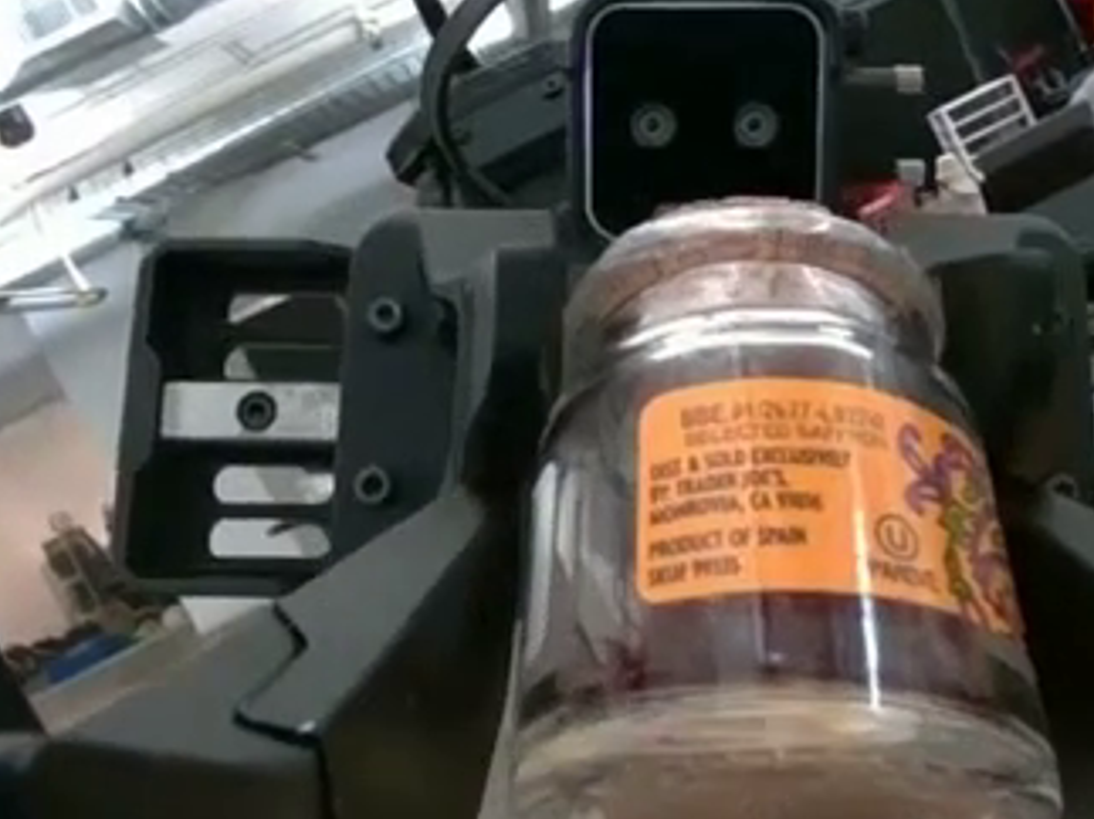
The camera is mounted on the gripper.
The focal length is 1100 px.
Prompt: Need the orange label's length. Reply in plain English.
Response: About 28 mm, I think.

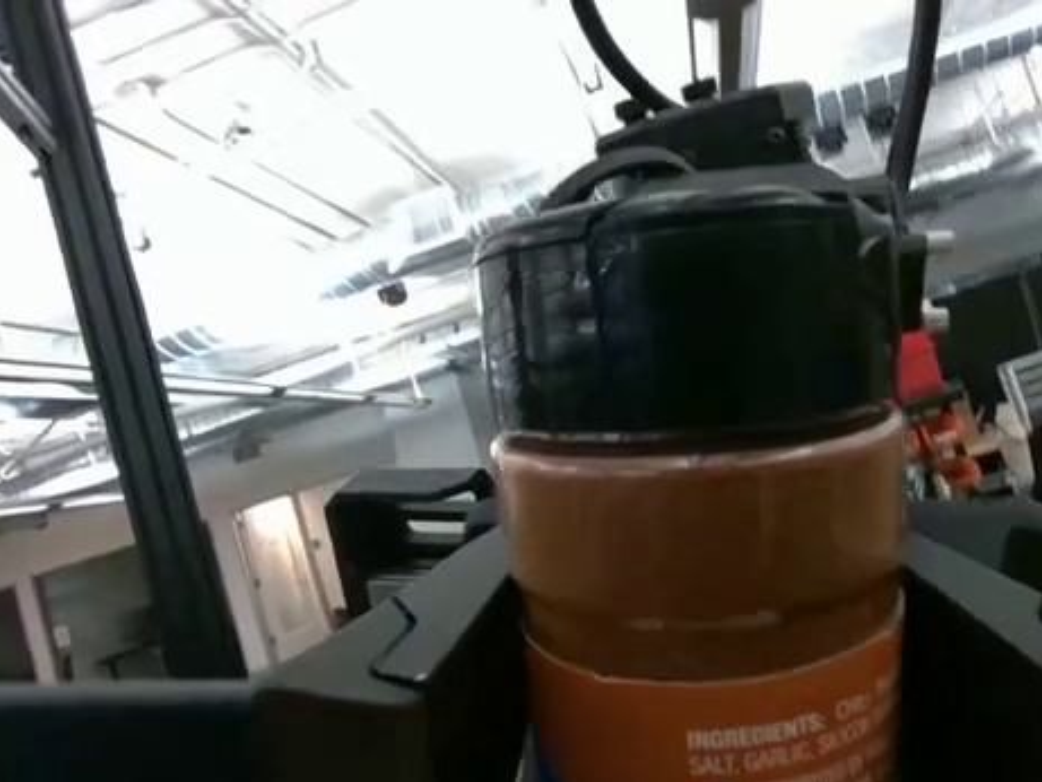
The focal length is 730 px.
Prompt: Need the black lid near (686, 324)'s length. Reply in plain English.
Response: About 41 mm, I think.

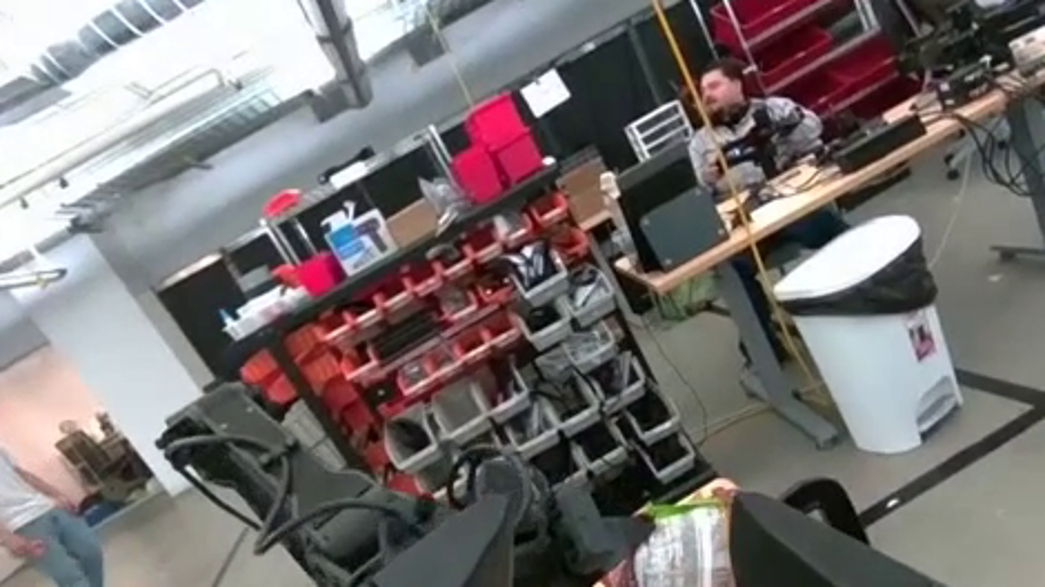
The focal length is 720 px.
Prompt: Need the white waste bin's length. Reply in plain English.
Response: About 614 mm, I think.

